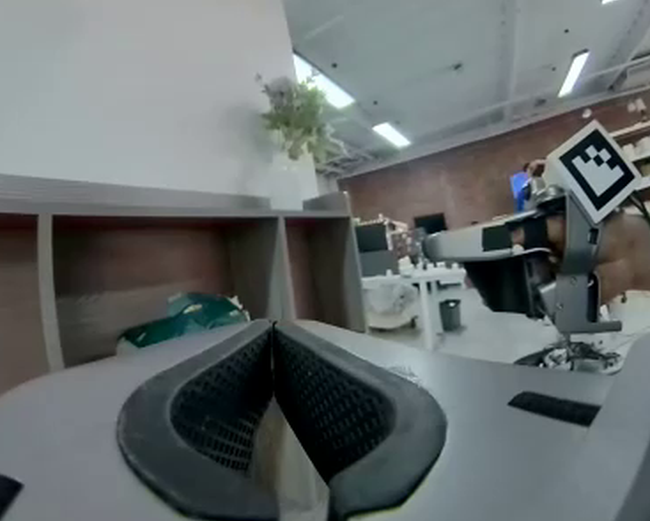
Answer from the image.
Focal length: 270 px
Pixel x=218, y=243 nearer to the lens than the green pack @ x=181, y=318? No
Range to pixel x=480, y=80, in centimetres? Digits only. 308.2
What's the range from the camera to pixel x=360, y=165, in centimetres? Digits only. 532.6
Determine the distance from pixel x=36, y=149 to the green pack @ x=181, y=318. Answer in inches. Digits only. 11.4
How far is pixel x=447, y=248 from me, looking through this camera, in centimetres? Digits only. 24.4
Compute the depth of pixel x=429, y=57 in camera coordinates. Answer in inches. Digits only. 95.8
